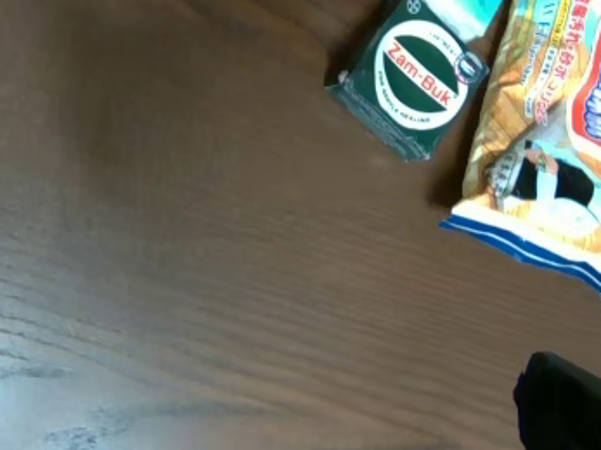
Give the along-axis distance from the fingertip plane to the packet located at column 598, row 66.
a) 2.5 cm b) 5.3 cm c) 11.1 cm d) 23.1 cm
d
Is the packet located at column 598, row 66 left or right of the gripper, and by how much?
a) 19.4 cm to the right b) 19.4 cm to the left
a
